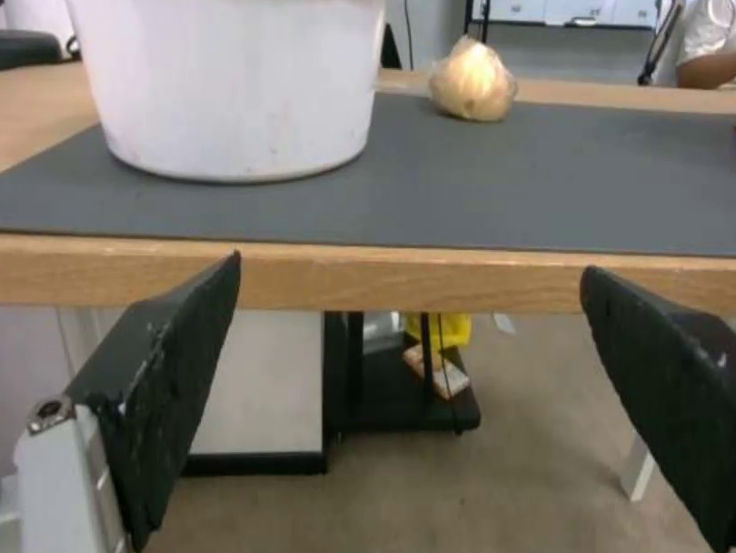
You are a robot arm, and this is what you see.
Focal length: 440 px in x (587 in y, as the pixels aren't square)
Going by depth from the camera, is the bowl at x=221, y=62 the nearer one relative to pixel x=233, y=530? Yes
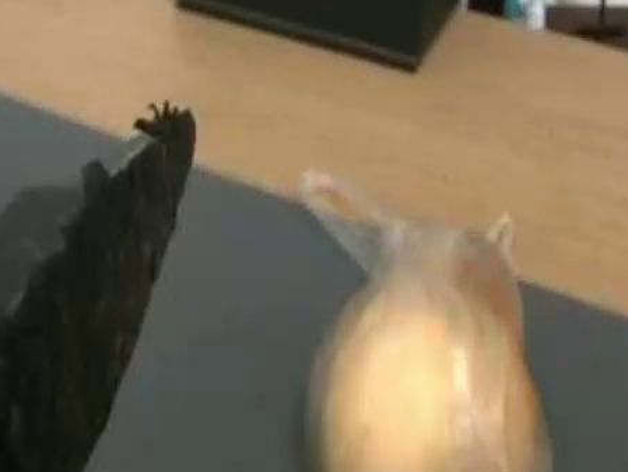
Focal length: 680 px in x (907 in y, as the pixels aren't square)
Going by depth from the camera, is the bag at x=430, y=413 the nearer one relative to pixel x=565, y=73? Yes
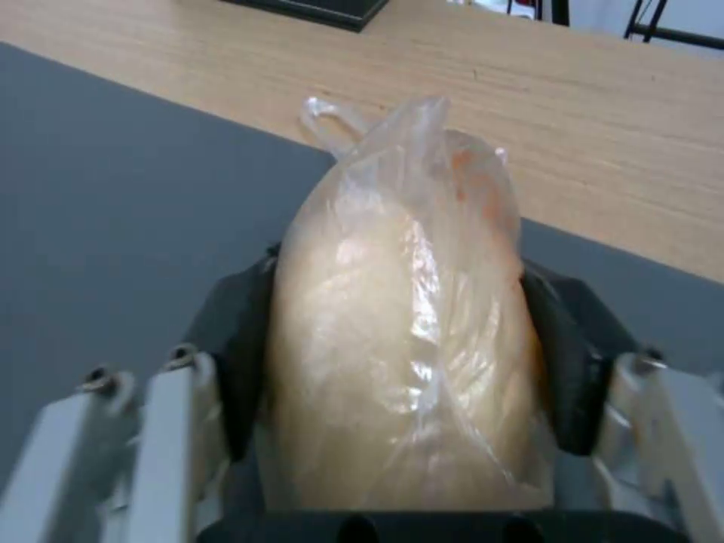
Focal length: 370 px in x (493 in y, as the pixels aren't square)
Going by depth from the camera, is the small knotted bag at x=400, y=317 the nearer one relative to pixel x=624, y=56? Yes
